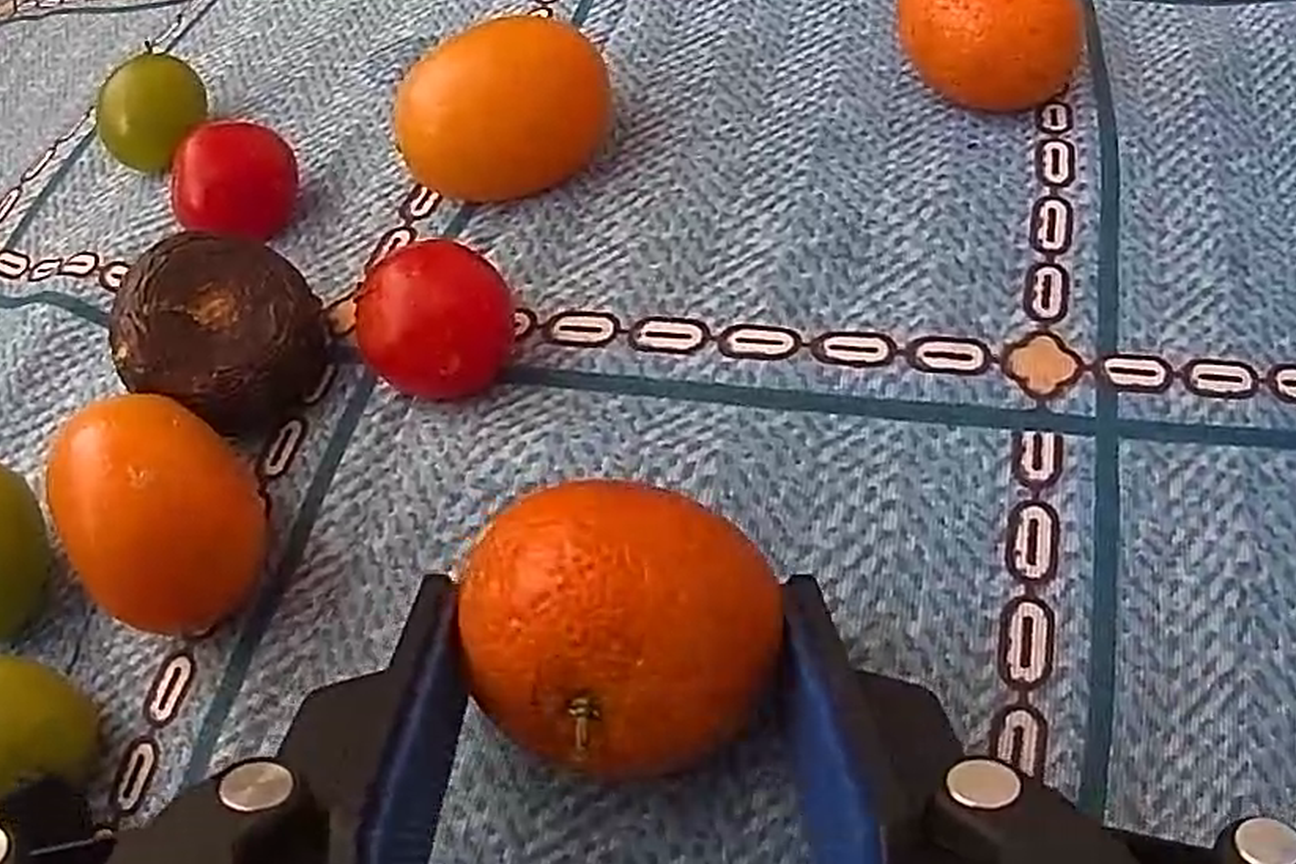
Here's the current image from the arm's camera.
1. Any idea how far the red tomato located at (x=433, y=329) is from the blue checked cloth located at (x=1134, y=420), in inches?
approx. 4.5 inches
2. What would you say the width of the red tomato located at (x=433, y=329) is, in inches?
approx. 1.0 inches
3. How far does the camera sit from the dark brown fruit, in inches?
approx. 6.4 inches
